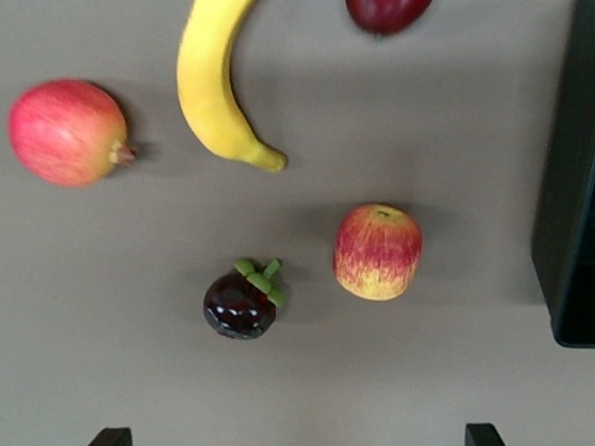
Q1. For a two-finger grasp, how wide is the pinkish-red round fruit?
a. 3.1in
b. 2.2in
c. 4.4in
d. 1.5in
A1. a

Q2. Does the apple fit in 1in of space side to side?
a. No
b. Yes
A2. a

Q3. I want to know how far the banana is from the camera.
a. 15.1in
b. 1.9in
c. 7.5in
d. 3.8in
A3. a

